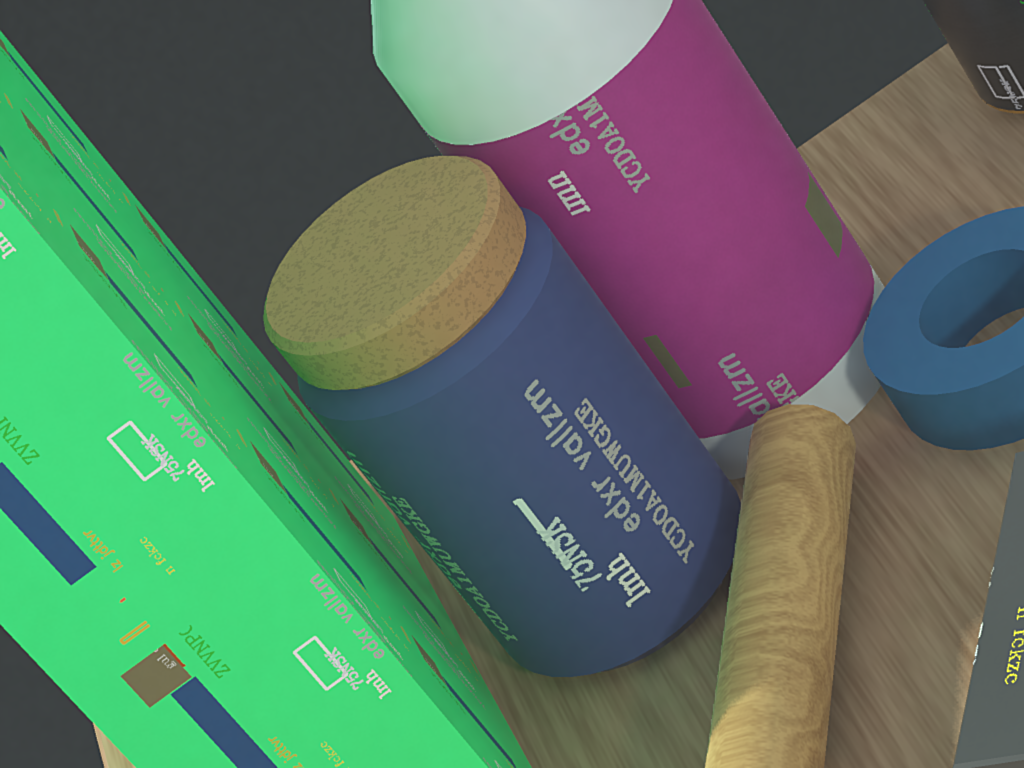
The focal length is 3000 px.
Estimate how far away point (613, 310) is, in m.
0.699
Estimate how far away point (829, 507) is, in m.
0.675
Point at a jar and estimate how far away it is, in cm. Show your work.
Location: (504, 417)
Edges: (336, 202), (680, 632)
Apparent size = √((680 − 336)² + (632 − 202)²) = 551 px
Real size ≈ 12.7 cm
Distance from the camera = focal length × real size / apparent size = 3000 × 12.7 / 551 = 69.1 cm
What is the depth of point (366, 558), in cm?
66.8
